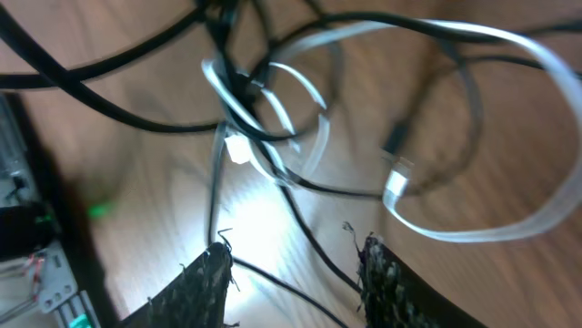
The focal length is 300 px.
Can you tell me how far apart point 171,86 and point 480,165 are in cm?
32.0

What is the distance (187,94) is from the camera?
331 millimetres

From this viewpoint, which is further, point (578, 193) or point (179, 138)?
point (179, 138)

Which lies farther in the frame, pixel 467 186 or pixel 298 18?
pixel 298 18

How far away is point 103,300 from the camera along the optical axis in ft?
1.176

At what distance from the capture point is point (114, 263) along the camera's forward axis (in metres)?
0.359

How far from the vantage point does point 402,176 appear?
0.256 meters

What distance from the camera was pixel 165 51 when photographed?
0.343 metres

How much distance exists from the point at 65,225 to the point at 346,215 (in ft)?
1.150

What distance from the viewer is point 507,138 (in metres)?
0.231

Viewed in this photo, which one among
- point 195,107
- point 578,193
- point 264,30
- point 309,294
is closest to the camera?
point 578,193

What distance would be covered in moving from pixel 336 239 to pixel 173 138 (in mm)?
210

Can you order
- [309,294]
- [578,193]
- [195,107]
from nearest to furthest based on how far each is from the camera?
[578,193]
[309,294]
[195,107]

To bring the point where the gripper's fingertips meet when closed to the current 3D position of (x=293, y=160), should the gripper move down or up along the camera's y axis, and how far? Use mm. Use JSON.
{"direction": "up", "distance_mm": 37}

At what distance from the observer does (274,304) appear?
0.952 feet

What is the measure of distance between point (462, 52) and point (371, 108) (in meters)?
0.085

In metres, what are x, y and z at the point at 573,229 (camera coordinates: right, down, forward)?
(0.211, 0.049, 0.217)

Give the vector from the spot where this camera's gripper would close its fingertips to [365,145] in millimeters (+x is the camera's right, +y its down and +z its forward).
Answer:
(70, -51, 172)

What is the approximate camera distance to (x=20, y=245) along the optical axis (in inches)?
13.28

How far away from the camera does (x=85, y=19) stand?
387mm

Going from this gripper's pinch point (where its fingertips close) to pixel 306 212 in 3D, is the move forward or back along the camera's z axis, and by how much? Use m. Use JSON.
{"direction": "forward", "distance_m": 0.188}

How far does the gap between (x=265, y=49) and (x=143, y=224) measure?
0.798 ft

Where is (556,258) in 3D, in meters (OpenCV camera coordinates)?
(0.201, 0.072, 0.219)

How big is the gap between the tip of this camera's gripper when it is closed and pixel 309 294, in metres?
0.206

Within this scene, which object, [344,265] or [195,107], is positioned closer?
[344,265]

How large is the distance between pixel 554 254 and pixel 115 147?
44.7 centimetres

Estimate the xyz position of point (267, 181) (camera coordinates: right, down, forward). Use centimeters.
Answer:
(-2.1, 1.9, 29.8)
